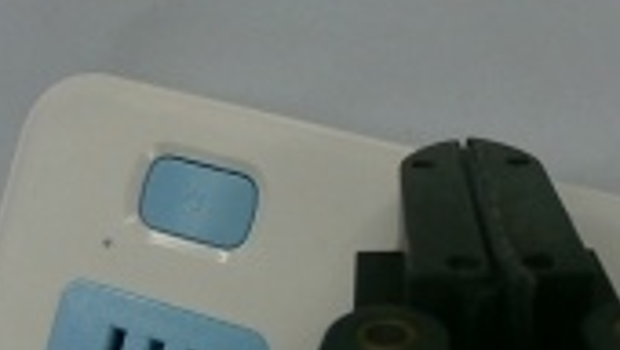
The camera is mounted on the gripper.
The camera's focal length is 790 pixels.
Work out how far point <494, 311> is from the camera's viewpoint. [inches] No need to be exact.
I'd say 3 inches.
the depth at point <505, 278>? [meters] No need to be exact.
0.08 meters, roughly.
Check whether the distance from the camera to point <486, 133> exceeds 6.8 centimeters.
Yep
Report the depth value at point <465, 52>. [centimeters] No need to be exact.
I'd estimate 14 centimeters.
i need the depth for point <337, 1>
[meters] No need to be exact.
About 0.15 meters from the camera.
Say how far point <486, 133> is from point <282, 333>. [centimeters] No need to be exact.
About 5 centimeters apart.
